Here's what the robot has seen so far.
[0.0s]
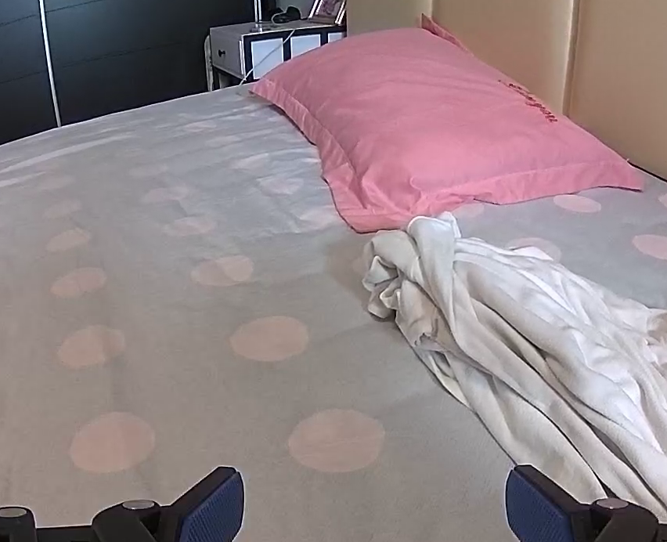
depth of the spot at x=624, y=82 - 0.68 meters.
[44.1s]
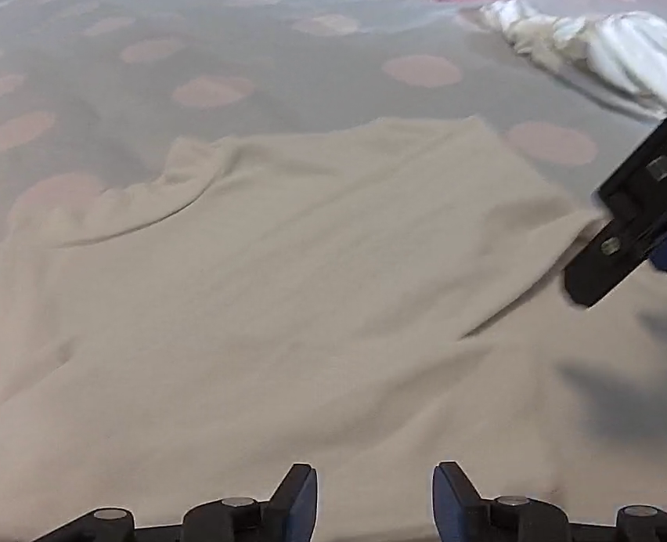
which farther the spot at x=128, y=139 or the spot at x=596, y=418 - The spot at x=128, y=139.
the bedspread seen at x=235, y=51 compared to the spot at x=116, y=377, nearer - The spot at x=116, y=377.
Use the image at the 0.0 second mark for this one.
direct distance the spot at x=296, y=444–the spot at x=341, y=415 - 0.04 meters.
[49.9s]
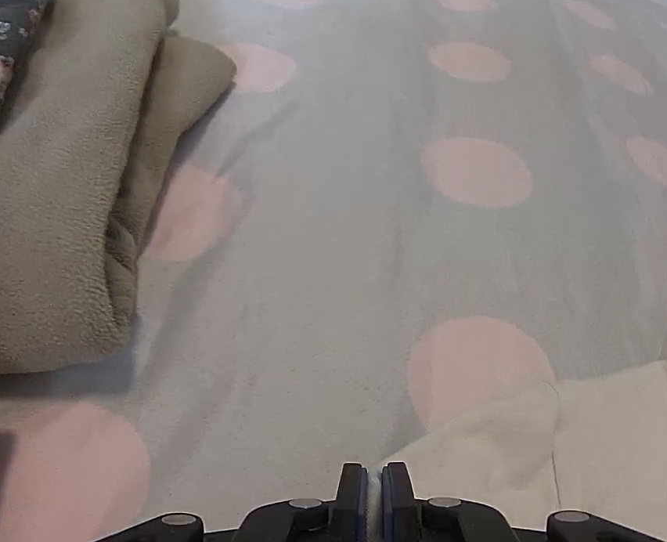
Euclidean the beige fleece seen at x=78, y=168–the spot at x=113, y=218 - 0.04 meters.
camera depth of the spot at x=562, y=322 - 0.29 meters.
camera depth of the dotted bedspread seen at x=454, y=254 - 0.31 meters.
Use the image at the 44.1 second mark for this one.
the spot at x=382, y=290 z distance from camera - 0.30 meters.
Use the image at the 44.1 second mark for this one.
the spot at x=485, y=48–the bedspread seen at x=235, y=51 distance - 0.26 meters.
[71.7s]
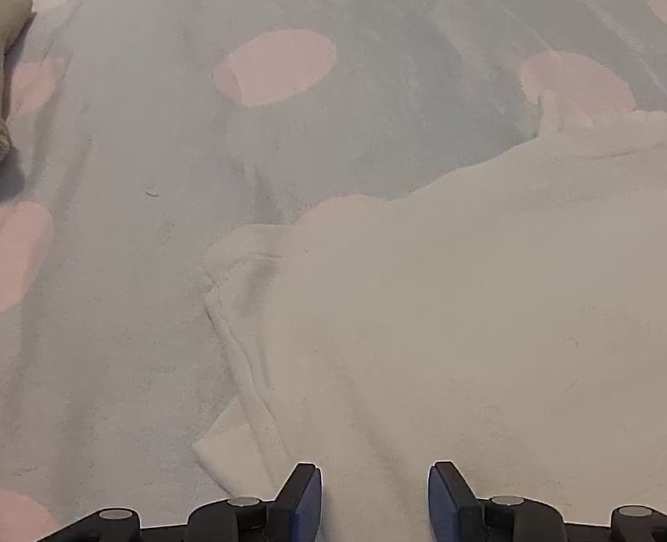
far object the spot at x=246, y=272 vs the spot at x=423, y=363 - The spot at x=246, y=272.
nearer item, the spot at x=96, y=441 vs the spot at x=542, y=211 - The spot at x=96, y=441.
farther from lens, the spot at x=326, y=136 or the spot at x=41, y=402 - The spot at x=326, y=136.
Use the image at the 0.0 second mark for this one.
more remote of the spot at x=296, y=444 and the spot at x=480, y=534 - The spot at x=296, y=444.
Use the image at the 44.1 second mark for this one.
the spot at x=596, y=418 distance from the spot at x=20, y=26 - 0.89 meters.
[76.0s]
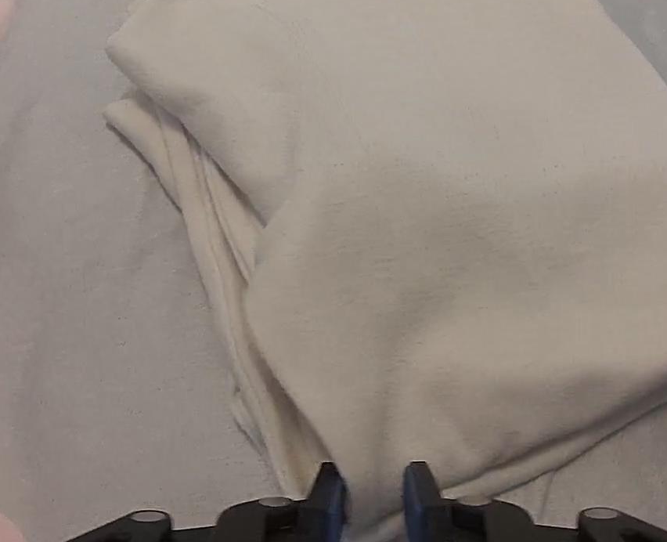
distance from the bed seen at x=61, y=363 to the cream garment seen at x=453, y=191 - 0.16 meters.
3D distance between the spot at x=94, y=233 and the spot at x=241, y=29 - 0.10 meters.
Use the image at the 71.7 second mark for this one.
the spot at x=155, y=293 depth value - 0.24 meters.
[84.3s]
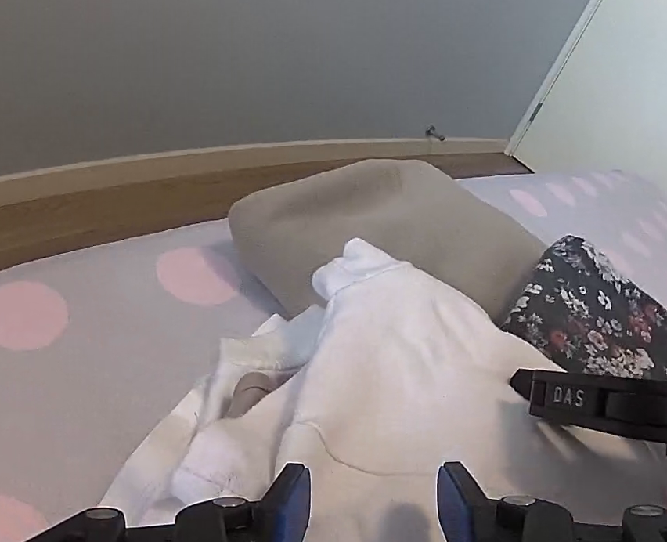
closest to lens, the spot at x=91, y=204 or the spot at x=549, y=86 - The spot at x=91, y=204.
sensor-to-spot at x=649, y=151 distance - 2.22 meters.
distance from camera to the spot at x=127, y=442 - 0.34 meters.
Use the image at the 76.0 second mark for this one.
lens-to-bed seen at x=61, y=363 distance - 0.20 meters.
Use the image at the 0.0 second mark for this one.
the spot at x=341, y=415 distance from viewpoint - 0.40 meters.
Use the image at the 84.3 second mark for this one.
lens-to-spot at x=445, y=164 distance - 2.31 meters.
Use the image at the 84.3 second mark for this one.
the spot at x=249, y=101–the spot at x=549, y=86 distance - 1.58 meters.
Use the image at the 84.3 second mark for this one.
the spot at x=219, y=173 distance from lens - 1.63 meters.
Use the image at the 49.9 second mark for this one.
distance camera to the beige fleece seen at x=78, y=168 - 0.22 meters.
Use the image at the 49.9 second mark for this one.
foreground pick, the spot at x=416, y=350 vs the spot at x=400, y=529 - The spot at x=400, y=529.
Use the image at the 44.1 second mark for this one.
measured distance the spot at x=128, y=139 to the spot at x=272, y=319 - 0.24 meters.
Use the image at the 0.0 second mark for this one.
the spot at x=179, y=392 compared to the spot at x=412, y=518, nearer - The spot at x=412, y=518.
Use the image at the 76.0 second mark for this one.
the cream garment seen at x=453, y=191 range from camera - 0.19 meters.
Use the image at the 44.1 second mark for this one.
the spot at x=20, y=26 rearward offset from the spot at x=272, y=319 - 0.45 meters.
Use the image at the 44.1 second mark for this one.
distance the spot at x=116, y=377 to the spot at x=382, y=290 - 0.14 meters.
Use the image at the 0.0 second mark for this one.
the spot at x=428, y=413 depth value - 0.40 meters.
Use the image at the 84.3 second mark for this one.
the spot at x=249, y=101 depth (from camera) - 1.55 meters.
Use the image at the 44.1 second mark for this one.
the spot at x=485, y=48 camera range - 0.57 meters.
